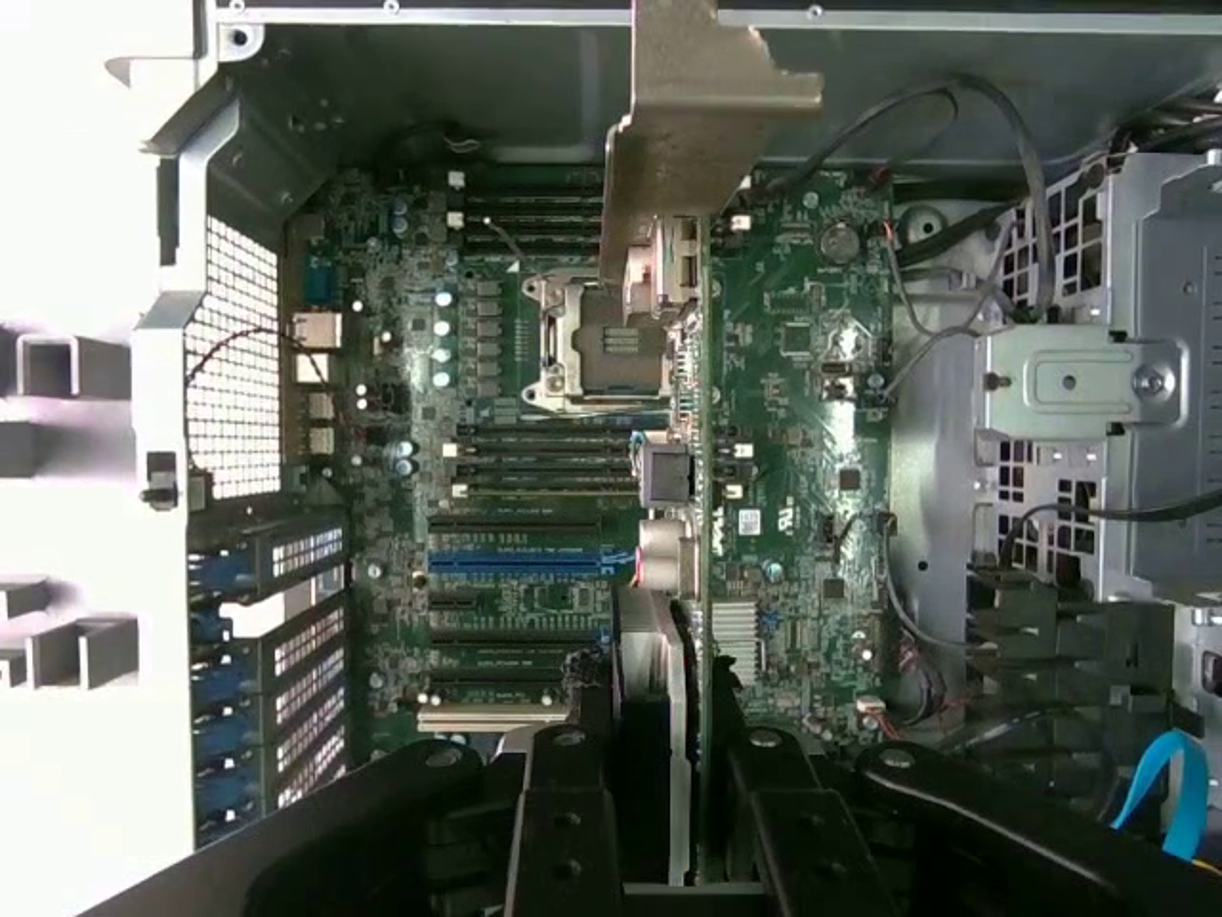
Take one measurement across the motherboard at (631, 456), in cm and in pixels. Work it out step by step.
True span ~ 29.9 cm
Endpoints: (310, 464), (887, 451)
Span in the image = sqrt((887 - 310)**2 + (464 - 451)**2) = 577 px
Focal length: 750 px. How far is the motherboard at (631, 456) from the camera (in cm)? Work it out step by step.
Distance = focal length * true span / span in the image = 750 * 29.9 / 577 = 38.9 cm
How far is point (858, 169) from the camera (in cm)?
39.0
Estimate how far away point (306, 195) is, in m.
0.338
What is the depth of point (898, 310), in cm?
39.5
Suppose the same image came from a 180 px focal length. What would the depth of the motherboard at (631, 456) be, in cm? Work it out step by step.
Distance = focal length * true span / span in the image = 180 * 29.9 / 577 = 9.3 cm
